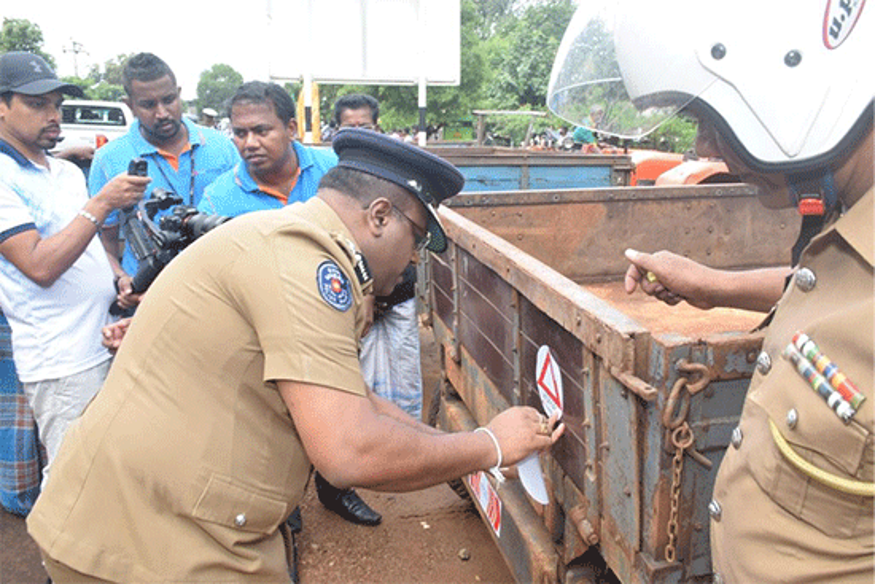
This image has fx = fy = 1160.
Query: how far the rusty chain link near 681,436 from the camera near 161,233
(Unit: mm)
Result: Approximately 1457 mm.
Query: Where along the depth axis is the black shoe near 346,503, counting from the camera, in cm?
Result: Approximately 367.2 cm.
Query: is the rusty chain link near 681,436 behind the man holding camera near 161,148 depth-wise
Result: No.
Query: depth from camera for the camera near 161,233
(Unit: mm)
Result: Approximately 2984 mm.
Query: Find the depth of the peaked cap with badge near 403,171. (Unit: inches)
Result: Approximately 92.8 in.
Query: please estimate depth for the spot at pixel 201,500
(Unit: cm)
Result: Approximately 224.3 cm.
